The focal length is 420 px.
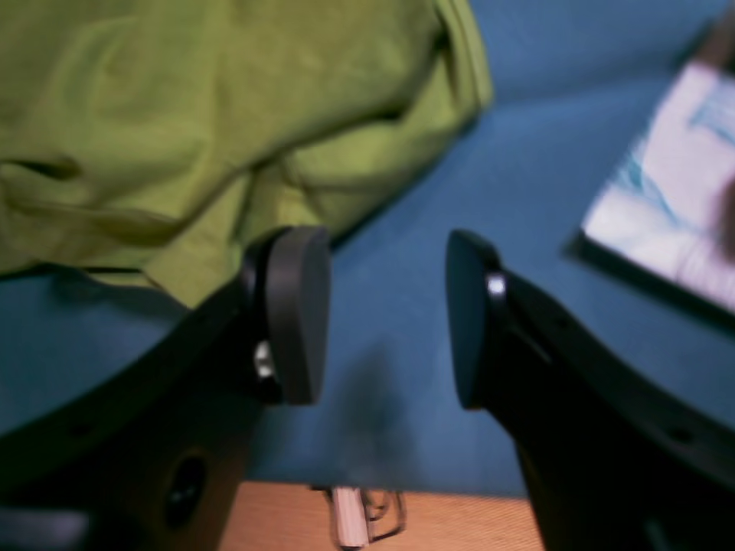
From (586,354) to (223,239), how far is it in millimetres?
159

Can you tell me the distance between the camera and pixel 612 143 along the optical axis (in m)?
0.163

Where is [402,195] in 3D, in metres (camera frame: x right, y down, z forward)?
(0.016, -0.036, 0.191)

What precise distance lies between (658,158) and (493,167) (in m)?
0.062

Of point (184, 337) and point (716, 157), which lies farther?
point (716, 157)

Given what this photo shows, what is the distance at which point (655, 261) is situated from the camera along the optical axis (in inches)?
6.09

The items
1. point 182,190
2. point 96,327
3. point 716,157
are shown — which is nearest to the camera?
point 716,157

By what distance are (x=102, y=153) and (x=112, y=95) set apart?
0.116 ft

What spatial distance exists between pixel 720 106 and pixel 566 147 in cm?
5.4

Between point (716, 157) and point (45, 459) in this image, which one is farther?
point (716, 157)

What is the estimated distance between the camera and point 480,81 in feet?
0.562

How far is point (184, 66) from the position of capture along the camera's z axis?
0.209 meters

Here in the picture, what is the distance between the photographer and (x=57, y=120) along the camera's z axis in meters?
0.195

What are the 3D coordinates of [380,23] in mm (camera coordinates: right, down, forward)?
(5, -101, 168)

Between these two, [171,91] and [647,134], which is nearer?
[647,134]

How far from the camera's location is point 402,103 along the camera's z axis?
17.4 cm

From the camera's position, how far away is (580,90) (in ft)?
0.548

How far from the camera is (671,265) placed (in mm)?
153

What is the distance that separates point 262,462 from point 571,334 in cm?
18.2

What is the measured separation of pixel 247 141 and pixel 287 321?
12.8 cm

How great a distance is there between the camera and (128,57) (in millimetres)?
212

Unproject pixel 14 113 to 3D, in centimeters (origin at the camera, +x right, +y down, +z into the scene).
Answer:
(-19.4, -8.9, 23.6)

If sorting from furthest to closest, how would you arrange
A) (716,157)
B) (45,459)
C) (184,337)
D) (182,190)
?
1. (182,190)
2. (716,157)
3. (184,337)
4. (45,459)
